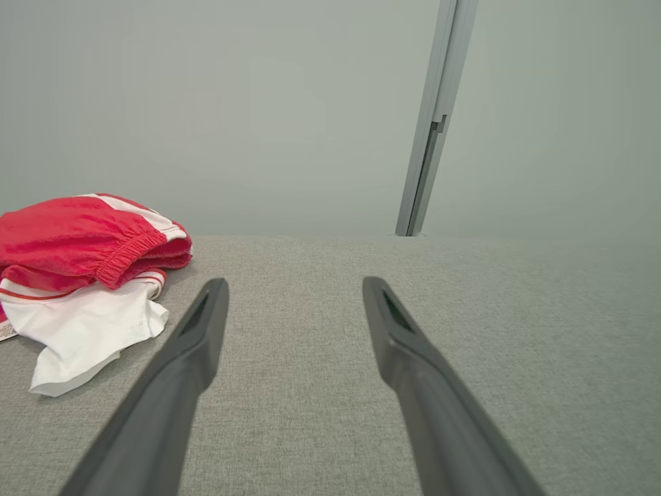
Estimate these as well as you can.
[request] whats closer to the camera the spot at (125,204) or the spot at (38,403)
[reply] spot at (38,403)
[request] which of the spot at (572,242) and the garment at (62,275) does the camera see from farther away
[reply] spot at (572,242)
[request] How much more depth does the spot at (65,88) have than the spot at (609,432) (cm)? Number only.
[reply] 36.0
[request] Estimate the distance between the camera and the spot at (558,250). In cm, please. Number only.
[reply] 48.9
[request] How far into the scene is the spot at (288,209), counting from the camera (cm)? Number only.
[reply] 75.5
